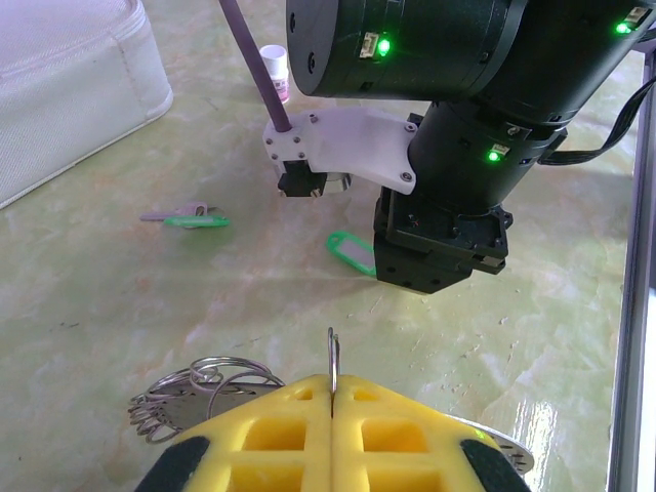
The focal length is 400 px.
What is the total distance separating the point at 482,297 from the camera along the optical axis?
290mm

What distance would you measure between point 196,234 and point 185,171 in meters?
0.072

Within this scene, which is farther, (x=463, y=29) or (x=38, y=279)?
(x=38, y=279)

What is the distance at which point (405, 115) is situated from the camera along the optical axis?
16.25 inches

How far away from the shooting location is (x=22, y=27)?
30.9 cm

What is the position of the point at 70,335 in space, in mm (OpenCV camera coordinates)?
(-169, 59, 262)

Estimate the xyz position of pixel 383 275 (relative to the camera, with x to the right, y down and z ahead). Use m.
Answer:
(0.034, 0.018, 0.245)

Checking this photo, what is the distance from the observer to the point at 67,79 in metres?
0.306

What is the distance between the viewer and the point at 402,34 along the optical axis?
0.373 ft

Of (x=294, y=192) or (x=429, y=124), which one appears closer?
(x=429, y=124)

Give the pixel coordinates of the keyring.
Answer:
(331, 359)

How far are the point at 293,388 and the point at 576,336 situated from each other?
265 millimetres

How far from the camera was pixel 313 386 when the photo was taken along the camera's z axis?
8.4 centimetres

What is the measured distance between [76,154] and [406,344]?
1.033ft

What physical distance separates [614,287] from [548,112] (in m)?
0.213

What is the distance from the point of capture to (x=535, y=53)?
13.8 centimetres

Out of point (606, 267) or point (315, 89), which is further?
point (606, 267)

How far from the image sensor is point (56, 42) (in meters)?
0.303
